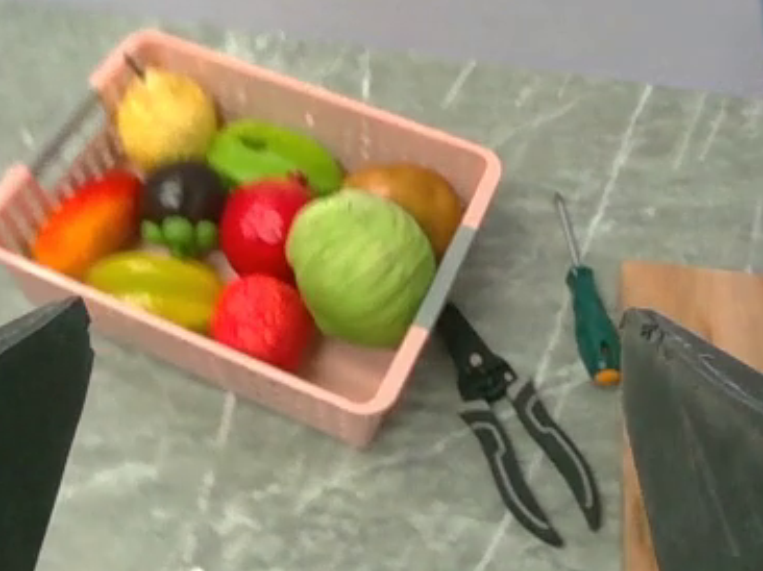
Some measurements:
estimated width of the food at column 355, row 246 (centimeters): 9.0
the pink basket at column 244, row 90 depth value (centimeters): 67.2
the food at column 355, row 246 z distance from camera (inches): 20.8
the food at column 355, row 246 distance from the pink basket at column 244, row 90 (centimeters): 19.9
